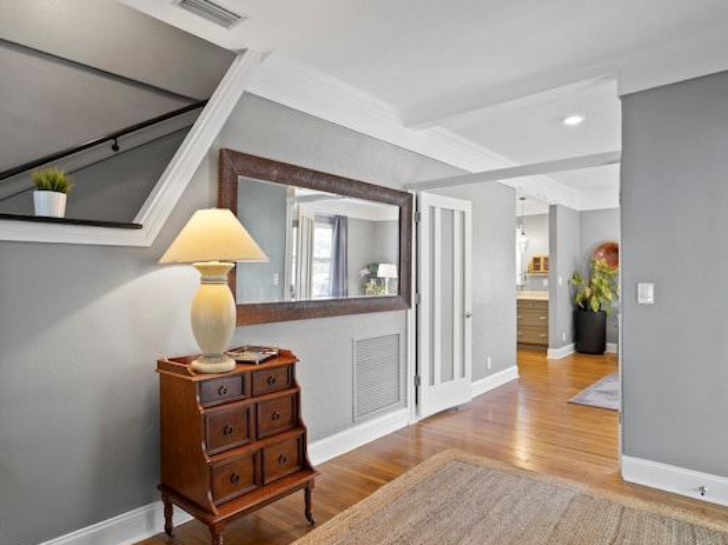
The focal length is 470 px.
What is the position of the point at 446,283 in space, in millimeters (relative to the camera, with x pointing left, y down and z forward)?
(-789, 105, 4559)

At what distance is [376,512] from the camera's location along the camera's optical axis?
2.53m

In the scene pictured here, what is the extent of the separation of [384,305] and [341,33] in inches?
80.9

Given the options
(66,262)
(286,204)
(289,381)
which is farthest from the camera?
(286,204)

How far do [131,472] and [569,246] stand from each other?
24.1 ft

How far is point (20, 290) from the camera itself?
1973mm

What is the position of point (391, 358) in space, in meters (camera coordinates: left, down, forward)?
(-0.23, 0.71, 3.98)

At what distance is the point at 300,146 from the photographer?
10.3 feet

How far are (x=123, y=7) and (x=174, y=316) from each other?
2.15m

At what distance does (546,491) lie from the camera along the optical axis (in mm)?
2798

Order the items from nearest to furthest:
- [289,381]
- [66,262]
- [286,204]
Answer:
[66,262]
[289,381]
[286,204]

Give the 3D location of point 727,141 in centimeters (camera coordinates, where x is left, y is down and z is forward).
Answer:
(-204, -74, 272)

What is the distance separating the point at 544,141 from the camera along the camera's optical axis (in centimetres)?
475

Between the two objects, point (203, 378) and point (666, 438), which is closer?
point (203, 378)

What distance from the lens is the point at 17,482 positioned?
1.96m

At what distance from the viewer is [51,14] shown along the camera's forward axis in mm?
2737

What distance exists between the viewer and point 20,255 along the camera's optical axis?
6.47 ft

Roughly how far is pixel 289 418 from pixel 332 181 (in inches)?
65.4

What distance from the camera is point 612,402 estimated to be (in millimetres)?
4876

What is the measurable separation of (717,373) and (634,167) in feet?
4.26

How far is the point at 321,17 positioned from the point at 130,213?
5.45 ft

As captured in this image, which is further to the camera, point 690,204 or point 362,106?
point 362,106

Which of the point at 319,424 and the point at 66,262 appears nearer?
the point at 66,262
